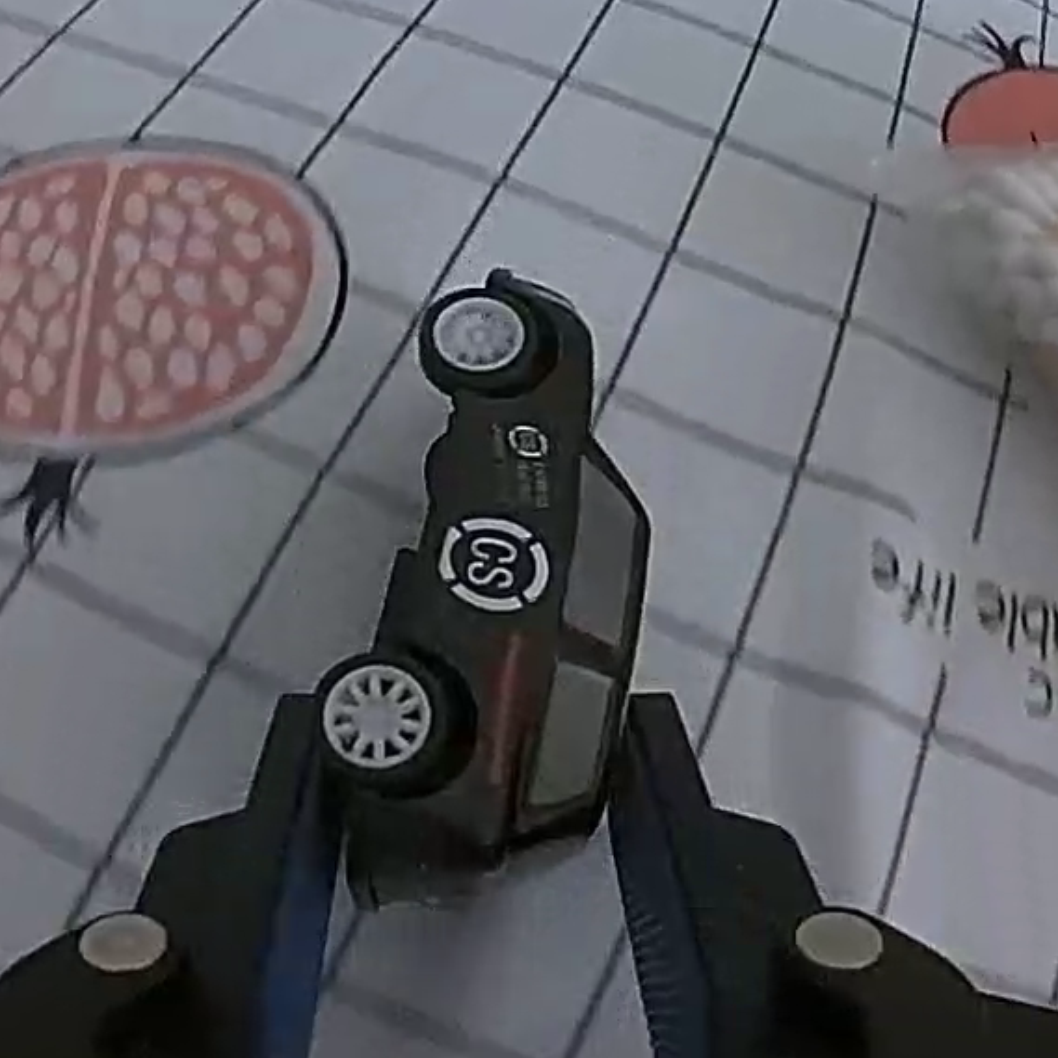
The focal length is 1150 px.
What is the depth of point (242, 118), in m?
0.183
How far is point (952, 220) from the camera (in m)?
0.166
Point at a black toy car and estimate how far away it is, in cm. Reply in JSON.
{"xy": [473, 724], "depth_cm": 10.1}
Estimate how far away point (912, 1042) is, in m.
0.064
